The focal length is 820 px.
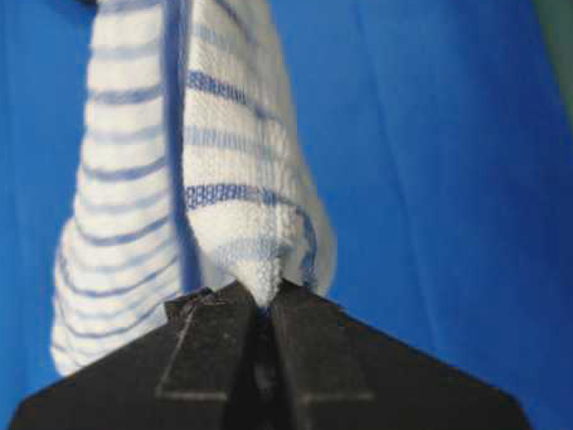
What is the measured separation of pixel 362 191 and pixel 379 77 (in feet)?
0.332

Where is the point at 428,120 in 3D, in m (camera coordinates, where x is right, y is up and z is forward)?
(0.109, 0.072, 0.635)

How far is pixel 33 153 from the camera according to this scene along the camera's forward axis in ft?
1.856

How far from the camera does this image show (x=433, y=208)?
603mm

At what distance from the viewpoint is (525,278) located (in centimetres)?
59.1

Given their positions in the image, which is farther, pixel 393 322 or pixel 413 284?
pixel 413 284

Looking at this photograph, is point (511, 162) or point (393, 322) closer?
point (393, 322)

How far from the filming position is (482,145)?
24.93 inches

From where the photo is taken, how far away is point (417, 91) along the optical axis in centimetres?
64.5

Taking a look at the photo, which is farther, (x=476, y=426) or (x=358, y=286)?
(x=358, y=286)

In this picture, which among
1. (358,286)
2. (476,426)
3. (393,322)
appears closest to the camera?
(476,426)

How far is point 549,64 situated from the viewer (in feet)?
2.227

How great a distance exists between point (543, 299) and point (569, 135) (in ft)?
0.470

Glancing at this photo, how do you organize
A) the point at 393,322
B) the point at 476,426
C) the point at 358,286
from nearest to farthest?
the point at 476,426
the point at 393,322
the point at 358,286

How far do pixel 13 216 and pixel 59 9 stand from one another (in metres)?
0.173

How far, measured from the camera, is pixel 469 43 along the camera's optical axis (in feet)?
2.212

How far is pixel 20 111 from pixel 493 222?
1.147ft

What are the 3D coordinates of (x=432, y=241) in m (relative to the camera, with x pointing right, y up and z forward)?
(0.105, -0.019, 0.592)

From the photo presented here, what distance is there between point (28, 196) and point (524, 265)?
1.157ft

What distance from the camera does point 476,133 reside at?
0.637 metres

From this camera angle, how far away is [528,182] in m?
0.625

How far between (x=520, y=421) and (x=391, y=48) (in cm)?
60.0

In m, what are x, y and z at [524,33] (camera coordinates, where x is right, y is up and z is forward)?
(0.195, 0.148, 0.688)
